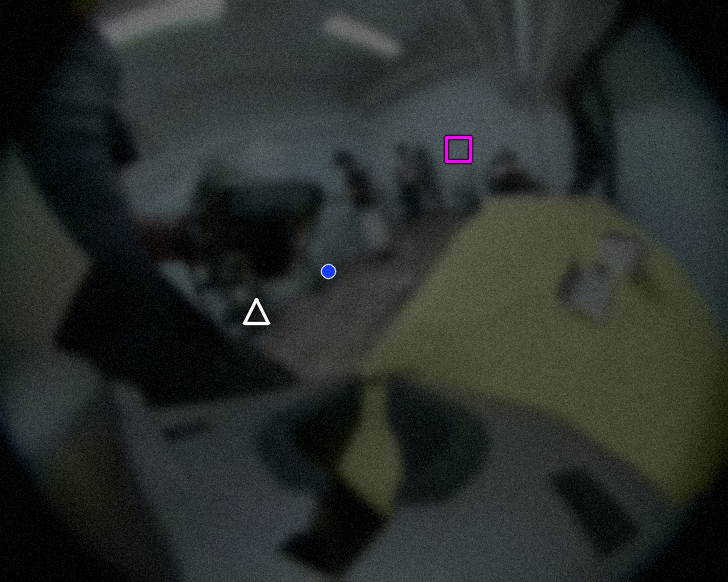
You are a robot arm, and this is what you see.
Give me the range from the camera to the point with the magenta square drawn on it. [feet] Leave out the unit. 7.5
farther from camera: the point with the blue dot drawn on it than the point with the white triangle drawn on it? Yes.
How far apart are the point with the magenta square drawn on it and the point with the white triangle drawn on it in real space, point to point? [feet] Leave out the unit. 12.8
